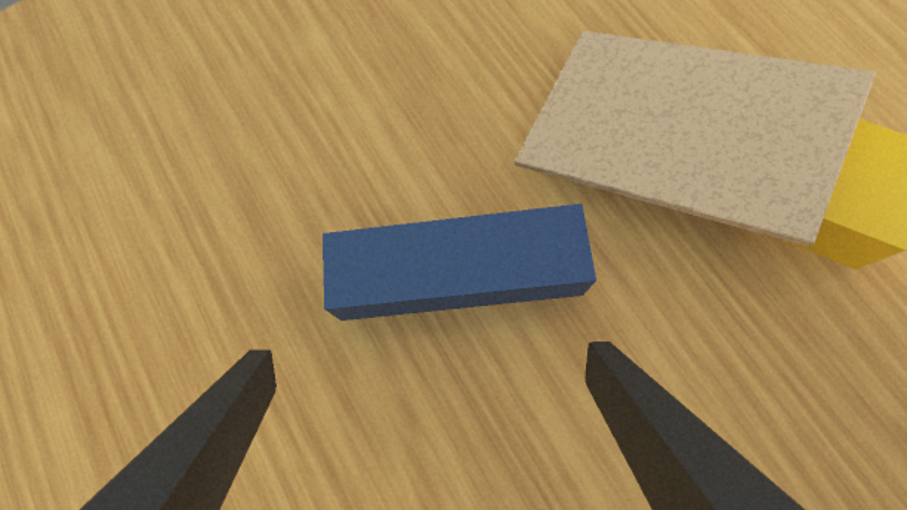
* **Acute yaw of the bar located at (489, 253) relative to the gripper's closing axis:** 4°
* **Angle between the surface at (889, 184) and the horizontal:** 0°
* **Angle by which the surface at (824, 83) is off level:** 14°
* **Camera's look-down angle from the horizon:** 72°
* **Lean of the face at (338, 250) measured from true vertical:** 90°
